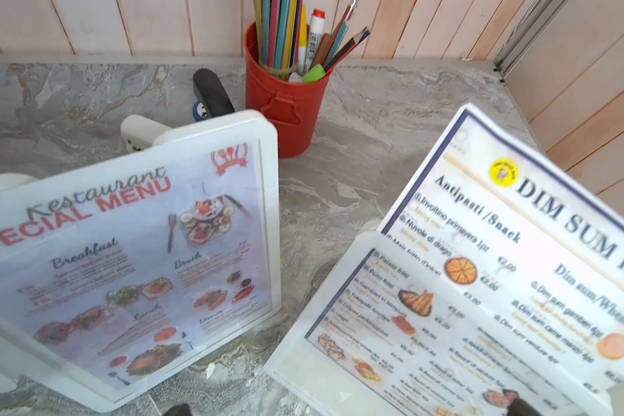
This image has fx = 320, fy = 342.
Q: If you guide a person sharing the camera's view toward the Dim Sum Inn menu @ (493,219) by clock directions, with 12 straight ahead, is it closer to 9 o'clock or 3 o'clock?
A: 3 o'clock.
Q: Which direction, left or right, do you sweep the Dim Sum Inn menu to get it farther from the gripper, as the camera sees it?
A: Right.
